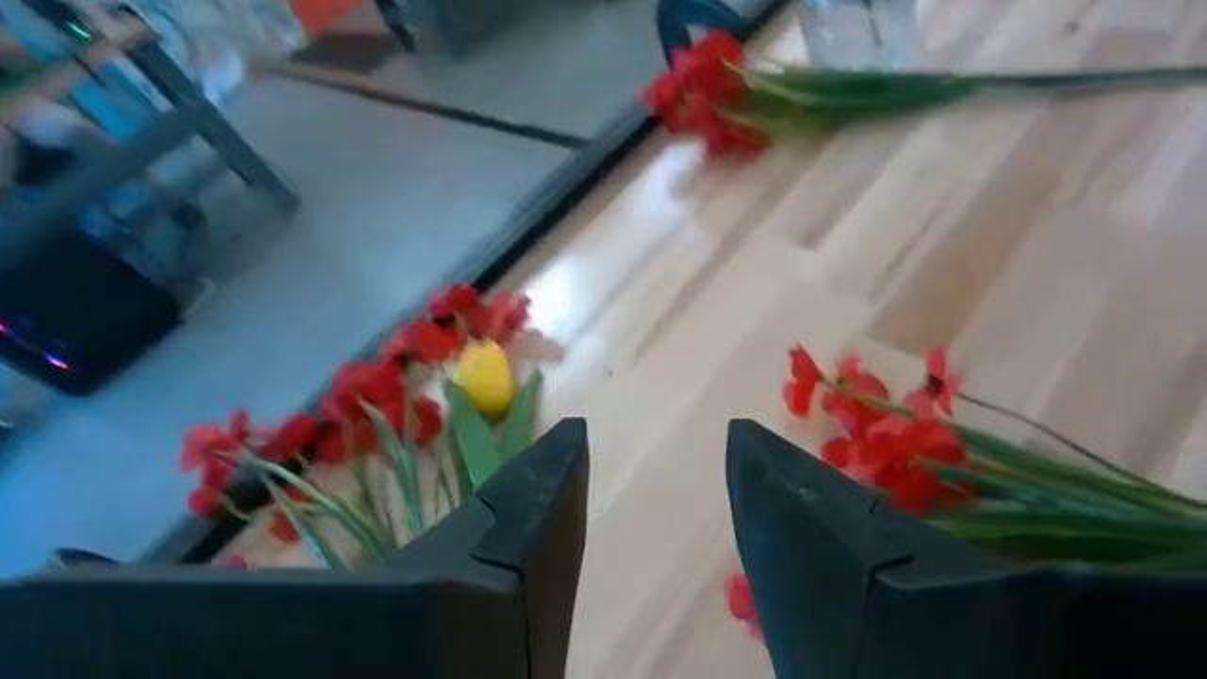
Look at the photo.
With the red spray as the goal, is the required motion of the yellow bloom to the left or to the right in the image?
right
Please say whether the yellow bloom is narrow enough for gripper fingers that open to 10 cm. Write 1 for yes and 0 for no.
1
